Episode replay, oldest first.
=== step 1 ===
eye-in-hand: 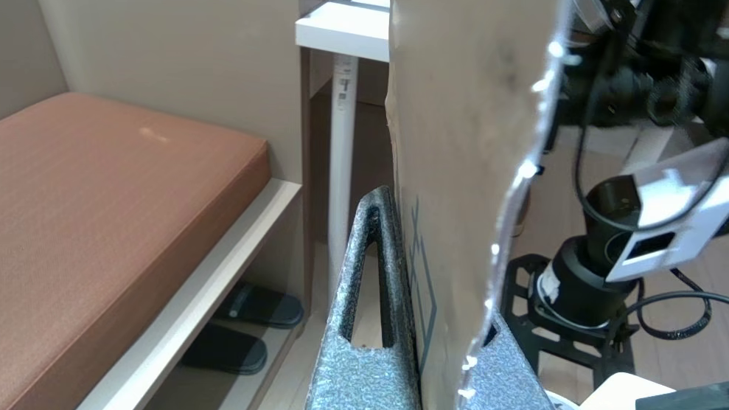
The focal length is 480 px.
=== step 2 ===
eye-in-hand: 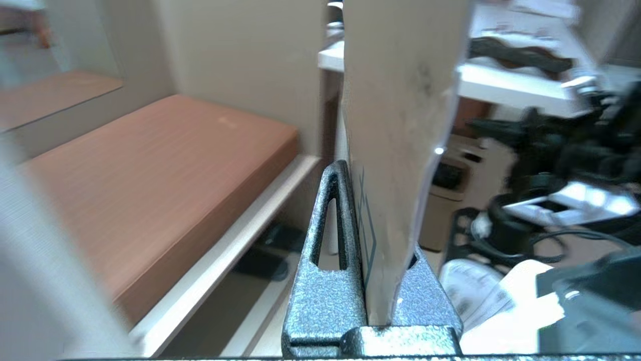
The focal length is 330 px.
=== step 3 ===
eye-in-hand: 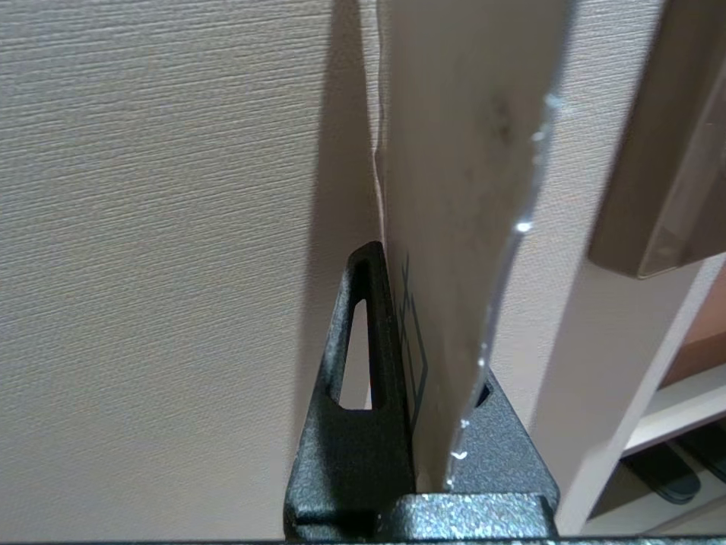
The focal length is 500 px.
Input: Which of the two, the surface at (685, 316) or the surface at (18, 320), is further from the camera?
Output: surface at (685, 316)
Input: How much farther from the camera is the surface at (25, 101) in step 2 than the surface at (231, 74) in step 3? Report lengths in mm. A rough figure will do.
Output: 566
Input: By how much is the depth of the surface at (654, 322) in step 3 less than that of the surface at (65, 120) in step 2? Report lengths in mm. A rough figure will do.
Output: 476
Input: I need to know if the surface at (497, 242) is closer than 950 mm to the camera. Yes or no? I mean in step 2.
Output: yes
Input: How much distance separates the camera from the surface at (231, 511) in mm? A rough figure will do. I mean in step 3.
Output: 196
